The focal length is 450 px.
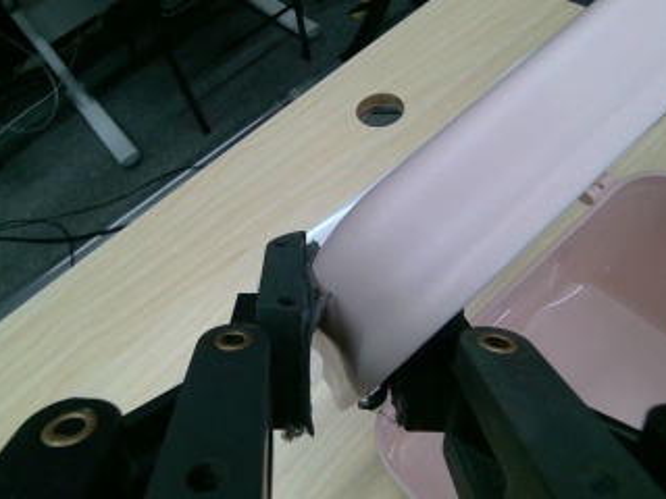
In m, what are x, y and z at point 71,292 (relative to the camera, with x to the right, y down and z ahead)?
(-0.251, 0.041, 0.417)

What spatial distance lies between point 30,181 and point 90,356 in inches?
51.35

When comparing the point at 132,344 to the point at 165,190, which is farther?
the point at 165,190

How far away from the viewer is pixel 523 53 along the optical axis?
0.49 metres

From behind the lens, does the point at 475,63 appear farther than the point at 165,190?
No

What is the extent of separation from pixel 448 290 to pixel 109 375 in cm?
37.2

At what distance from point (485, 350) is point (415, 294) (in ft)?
0.05

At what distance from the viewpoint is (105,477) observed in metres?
0.05

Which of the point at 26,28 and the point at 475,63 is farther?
the point at 26,28

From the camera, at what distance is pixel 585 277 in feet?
1.15

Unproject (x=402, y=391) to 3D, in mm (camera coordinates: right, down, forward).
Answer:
(13, 27, 86)

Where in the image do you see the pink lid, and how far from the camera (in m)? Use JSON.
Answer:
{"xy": [496, 196], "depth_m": 0.082}

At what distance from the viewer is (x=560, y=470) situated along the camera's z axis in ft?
0.17

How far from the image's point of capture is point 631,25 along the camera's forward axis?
0.285 ft

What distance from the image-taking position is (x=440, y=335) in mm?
85

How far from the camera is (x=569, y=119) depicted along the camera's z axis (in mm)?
84

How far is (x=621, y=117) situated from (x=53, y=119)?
182.9 cm

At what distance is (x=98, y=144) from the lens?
4.690 ft
